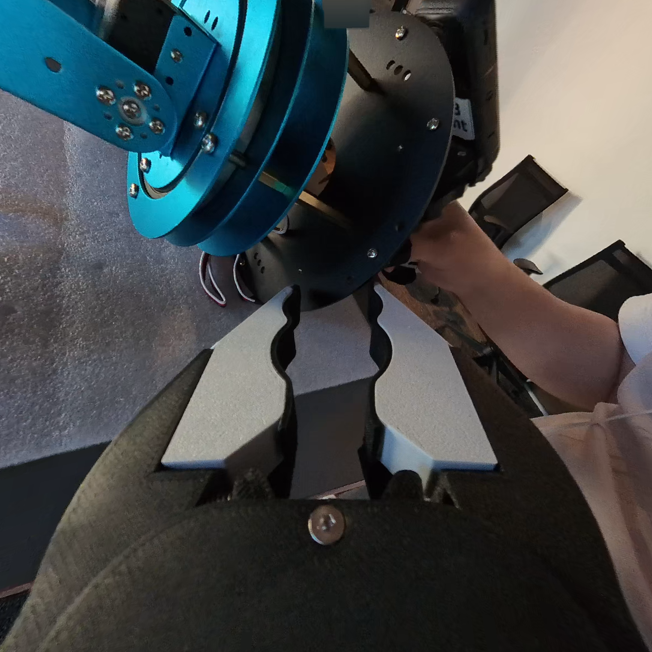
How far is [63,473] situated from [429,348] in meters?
0.135

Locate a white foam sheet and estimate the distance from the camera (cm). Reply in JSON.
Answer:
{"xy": [73, 304], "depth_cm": 14.7}

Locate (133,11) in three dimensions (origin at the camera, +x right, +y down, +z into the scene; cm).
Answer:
(-5.4, -8.9, 8.4)

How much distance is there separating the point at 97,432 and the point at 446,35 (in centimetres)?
25.9

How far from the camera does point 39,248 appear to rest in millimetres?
156

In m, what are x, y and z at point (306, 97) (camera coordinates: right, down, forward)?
(-0.006, -0.076, 0.097)

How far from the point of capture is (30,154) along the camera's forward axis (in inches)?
7.43

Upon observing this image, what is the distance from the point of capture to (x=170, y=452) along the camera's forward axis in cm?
6.8

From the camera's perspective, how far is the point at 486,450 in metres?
0.065

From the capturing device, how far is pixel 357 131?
145 mm

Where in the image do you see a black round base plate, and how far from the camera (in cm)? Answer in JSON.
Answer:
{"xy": [385, 149], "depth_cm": 13.3}

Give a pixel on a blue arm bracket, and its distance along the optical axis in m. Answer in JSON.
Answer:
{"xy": [54, 51], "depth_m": 0.078}

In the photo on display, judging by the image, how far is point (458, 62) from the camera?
166 mm

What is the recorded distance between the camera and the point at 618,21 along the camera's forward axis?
5.148 ft

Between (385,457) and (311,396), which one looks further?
(311,396)

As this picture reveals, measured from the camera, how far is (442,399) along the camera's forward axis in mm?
77

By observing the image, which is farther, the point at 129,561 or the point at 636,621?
the point at 636,621

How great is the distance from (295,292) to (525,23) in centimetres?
316.8

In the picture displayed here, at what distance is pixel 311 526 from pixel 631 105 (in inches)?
100.41

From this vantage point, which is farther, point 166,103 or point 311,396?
point 311,396
